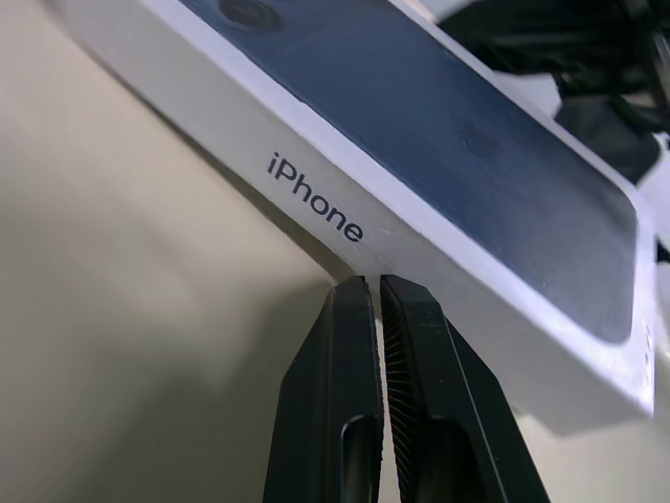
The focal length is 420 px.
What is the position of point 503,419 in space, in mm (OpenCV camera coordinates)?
(24, 24, 59)

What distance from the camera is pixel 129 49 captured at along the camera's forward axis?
0.100 metres

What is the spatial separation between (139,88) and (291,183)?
0.048 m

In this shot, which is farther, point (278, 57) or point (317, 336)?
point (278, 57)

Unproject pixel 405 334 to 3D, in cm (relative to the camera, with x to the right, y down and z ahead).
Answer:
(1.2, 1.3, 7.0)

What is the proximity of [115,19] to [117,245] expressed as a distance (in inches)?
2.36

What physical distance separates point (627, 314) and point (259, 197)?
0.102 metres

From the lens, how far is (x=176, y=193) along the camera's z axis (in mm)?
105

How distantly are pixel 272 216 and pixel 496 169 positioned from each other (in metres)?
0.066

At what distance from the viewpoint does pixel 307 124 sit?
3.55 inches

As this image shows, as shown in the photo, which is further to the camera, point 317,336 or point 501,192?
point 501,192

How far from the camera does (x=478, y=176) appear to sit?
11.0 cm

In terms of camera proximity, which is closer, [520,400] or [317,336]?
[317,336]

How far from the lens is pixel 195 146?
0.353 ft

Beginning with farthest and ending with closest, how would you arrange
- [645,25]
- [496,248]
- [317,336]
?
[645,25], [496,248], [317,336]

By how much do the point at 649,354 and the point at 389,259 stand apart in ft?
0.226

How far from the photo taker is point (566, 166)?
147mm

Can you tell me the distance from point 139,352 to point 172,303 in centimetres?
1.2

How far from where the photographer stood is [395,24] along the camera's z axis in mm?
146

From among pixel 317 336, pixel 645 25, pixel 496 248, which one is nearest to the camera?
pixel 317 336

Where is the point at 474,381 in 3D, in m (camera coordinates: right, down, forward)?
(0.021, 0.019, 0.064)

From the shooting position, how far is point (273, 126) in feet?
0.293

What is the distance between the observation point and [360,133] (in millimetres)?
97
